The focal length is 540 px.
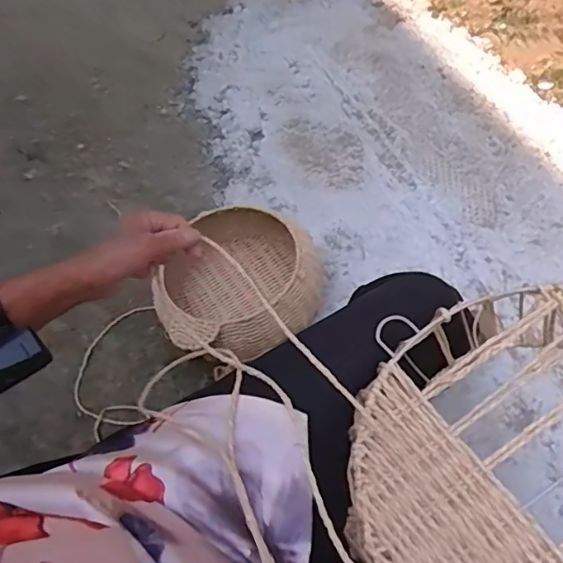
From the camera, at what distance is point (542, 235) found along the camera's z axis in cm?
113.6

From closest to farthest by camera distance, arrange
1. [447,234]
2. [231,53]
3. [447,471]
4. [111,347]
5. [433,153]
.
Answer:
[447,471] → [111,347] → [447,234] → [433,153] → [231,53]

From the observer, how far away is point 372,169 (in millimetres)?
1249

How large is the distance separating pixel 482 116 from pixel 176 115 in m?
0.774

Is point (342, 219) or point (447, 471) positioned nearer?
point (447, 471)

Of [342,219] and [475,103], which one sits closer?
[342,219]

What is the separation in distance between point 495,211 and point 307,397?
34.57 inches

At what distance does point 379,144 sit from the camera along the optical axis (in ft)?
4.288

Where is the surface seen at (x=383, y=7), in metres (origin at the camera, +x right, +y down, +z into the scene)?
(0.307, -0.826, 1.629)

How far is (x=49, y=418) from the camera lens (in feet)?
3.107

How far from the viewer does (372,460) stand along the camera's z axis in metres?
0.420

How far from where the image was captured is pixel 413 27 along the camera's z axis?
157.1 cm

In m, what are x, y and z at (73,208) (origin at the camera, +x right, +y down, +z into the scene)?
(-0.465, -0.164, 1.213)

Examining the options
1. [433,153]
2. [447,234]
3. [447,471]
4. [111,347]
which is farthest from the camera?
[433,153]

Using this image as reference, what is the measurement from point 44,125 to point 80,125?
90mm

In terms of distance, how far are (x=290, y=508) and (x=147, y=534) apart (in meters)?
0.130

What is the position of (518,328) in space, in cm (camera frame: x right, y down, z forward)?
(18.0, 3.5, 41.2)

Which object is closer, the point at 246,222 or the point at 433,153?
the point at 246,222

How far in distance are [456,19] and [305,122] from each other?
0.639 m

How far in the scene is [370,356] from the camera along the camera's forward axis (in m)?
0.500

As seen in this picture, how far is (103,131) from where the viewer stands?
4.628 feet

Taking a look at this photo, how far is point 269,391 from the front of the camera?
46.6cm

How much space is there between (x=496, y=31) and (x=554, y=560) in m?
1.582
